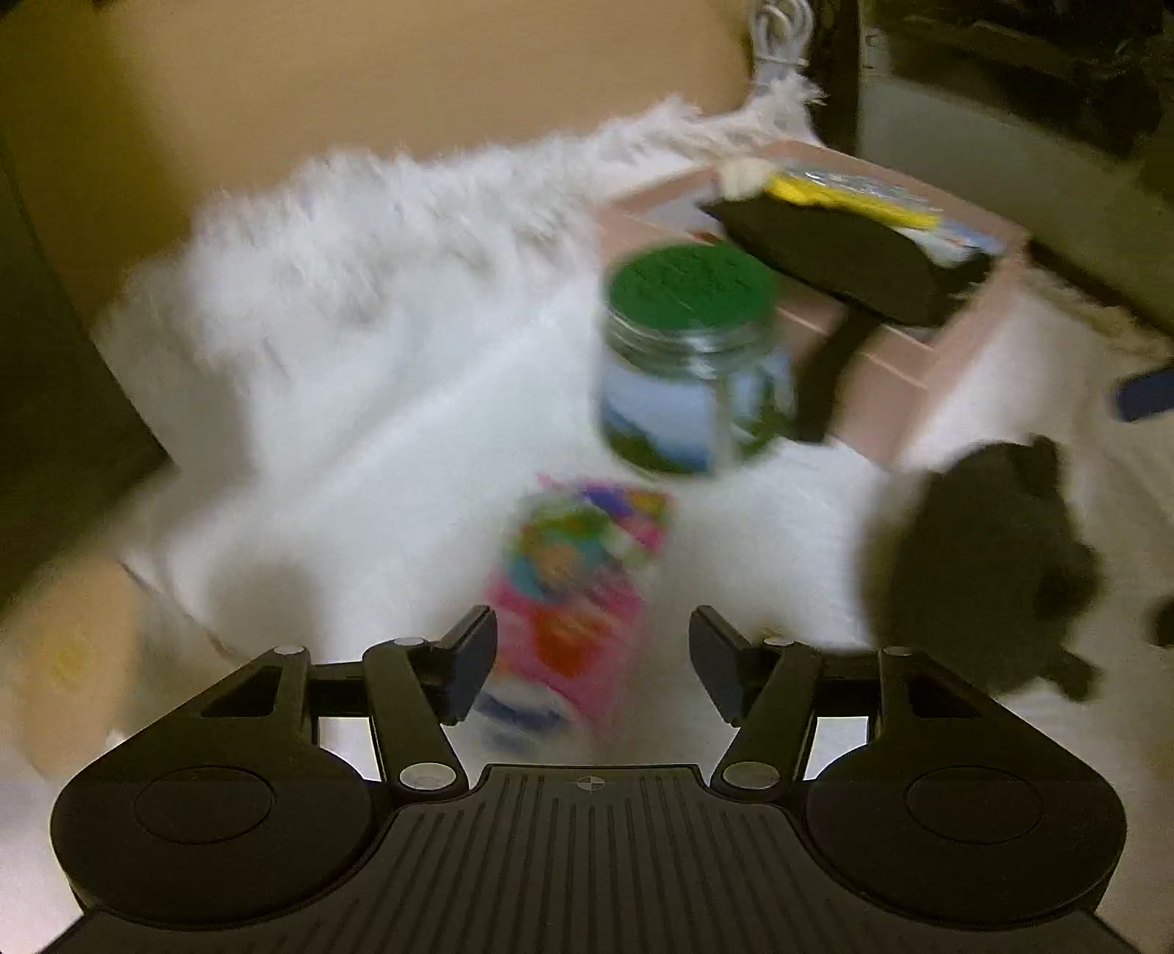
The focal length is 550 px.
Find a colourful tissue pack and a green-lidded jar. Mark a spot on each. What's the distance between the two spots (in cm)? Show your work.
Colourful tissue pack: pixel (569, 588), depth ≈ 19.9 cm
Green-lidded jar: pixel (695, 385), depth ≈ 19.3 cm
Gap across the image ≈ 8.6 cm
Depth gap = 19.9 - 19.3 = 0.6 cm
Distance = sqrt(gap across the image^2 + depth gap^2) = sqrt(8.6^2 + 0.6^2) = 8.6 cm
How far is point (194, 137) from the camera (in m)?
0.184
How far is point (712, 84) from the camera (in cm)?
36.0
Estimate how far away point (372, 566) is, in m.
0.212
